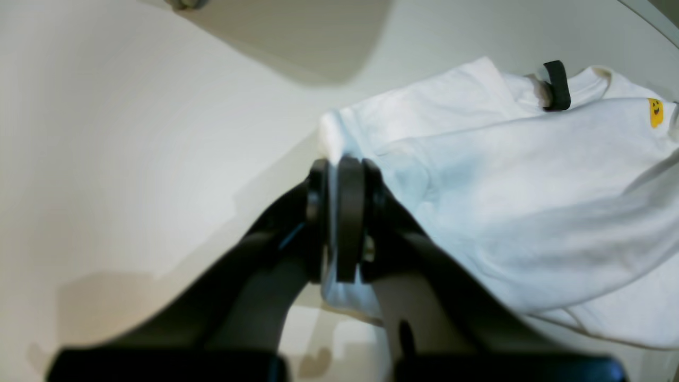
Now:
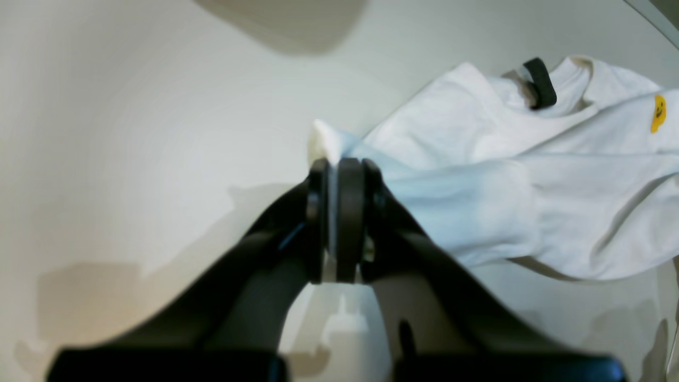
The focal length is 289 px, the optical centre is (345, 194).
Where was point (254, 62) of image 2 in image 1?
[281, 88]
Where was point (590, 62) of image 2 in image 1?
[609, 74]
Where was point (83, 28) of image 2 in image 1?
[125, 63]
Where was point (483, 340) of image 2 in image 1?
on the gripper
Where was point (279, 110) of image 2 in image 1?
[305, 132]
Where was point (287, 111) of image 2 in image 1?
[312, 133]
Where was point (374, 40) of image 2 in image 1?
[392, 60]
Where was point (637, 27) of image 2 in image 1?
[657, 32]
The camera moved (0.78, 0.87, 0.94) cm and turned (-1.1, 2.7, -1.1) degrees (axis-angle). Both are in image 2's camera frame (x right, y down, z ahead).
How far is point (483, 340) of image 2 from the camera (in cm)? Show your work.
In image 1: it moves with the camera, so can't triangulate
Depth ≈ 4.8 cm
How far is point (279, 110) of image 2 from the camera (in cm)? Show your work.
In image 1: (305, 132)
Lens distortion: small
Without the rotation = (305, 132) rotated by (1.1, -2.7, 1.1) degrees = (292, 125)
Disparity in y = 125 - 110 = 15 px
Pixels from centre = 125 - 194 = -69 px
Depth = (focal length * move down - pixels from centre * move ahead) / disparity = (289 * 0.87 - (-69) * 0.94) / 15 = (251.43 - (-64.86)) / 15 = 316.29 / 15 = 21.1 cm
